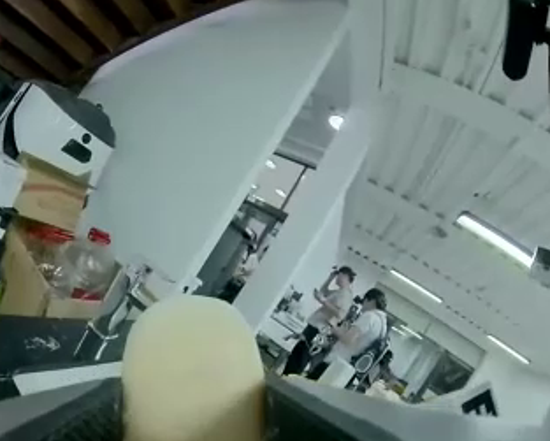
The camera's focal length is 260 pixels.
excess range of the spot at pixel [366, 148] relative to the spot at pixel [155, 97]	68 centimetres
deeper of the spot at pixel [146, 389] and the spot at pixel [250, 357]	the spot at pixel [250, 357]
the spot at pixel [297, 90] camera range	127 centimetres
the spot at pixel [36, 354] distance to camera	23 centimetres
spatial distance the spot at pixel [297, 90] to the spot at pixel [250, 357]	136 centimetres
